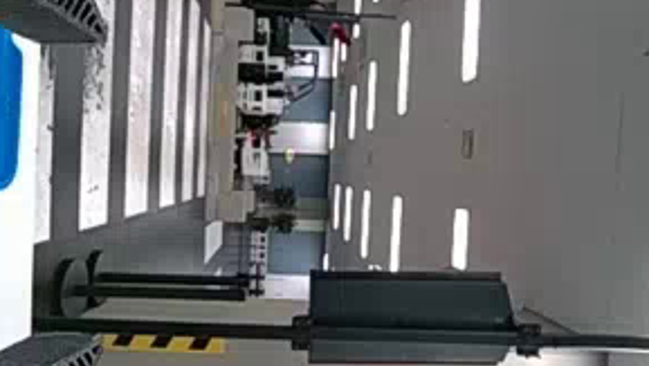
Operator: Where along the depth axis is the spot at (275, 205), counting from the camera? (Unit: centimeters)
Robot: around 899.6 centimeters
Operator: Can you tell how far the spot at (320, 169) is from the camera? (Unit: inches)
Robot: around 359.3 inches
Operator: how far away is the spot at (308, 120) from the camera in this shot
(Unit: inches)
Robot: around 357.8 inches
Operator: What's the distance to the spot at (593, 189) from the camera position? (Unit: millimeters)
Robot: around 2623 millimeters
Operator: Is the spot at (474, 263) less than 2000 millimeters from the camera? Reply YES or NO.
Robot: NO
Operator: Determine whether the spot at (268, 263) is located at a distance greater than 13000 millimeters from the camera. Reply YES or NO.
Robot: NO
